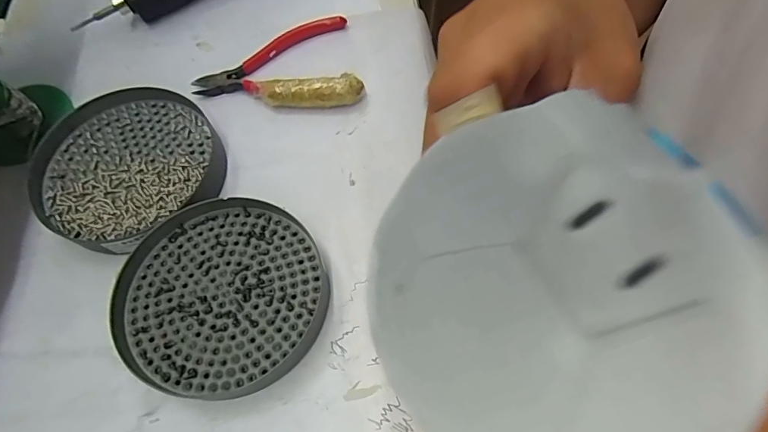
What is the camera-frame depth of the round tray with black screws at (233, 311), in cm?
24.6
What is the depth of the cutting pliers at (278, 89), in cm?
31.1
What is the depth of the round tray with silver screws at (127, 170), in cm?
28.1
